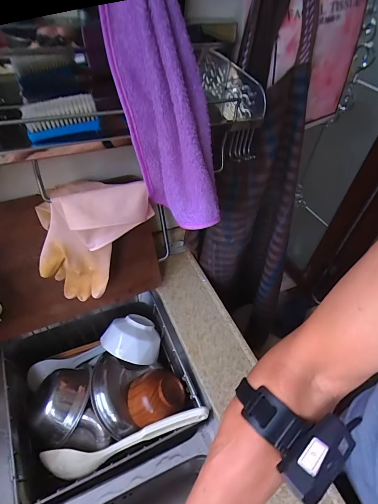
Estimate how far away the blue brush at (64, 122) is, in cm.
36.7
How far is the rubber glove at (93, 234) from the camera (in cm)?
48.5
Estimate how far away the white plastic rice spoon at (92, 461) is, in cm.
51.1
